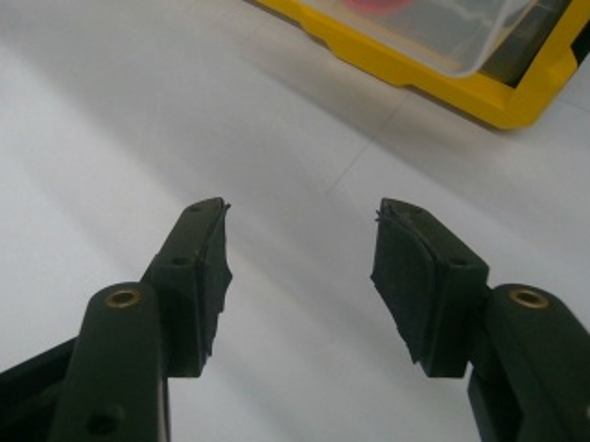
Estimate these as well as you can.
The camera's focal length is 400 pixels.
Which of the surface at (235, 262) or the surface at (566, 334) is the shorter distance from the camera?
The surface at (566, 334)
Which of the surface at (485, 415) or the surface at (65, 229) is the shorter distance from the camera?
The surface at (485, 415)
Which of the surface at (450, 127) or the surface at (327, 369) is the shorter distance from the camera?
The surface at (327, 369)
Using depth, how far is the surface at (566, 334) from the surface at (327, 369)? Give it in cm.
About 14.0 cm
Please give distance of the surface at (450, 127) from the surface at (65, 229). Give it in cm.
About 23.6 cm
I need to know if the surface at (249, 282) is closer than 30 cm to the camera.
Yes
Checking: how far is the surface at (485, 415) from the surface at (235, 262)? Give it in cm.
About 15.9 cm
